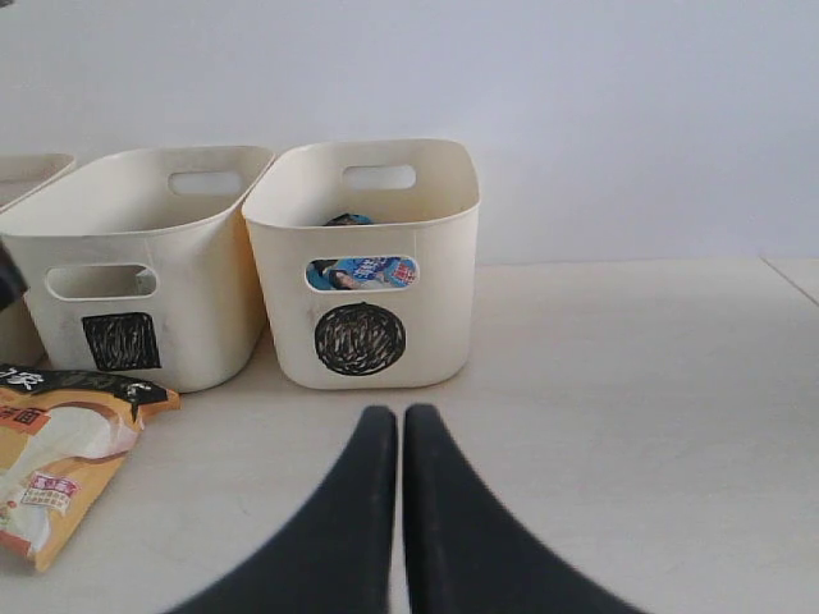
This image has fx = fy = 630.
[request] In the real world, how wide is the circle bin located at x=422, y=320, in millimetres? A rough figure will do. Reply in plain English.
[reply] Measured across, the circle bin located at x=422, y=320 comes to 161 mm.
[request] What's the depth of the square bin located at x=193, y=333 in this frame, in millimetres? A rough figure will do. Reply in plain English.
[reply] The camera is separated from the square bin located at x=193, y=333 by 485 mm.
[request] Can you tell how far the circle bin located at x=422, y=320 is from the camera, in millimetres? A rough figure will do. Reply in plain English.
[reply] Relative to the camera, the circle bin located at x=422, y=320 sits at a depth of 472 mm.
